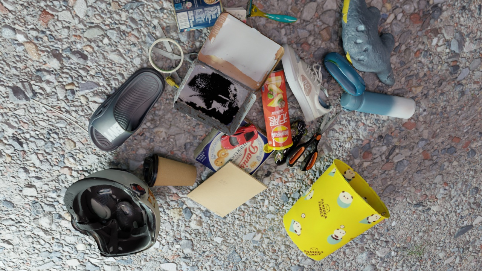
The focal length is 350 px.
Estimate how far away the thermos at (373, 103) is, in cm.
102.1
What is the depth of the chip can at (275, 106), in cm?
94.2
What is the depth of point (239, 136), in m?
0.942
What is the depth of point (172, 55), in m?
0.871
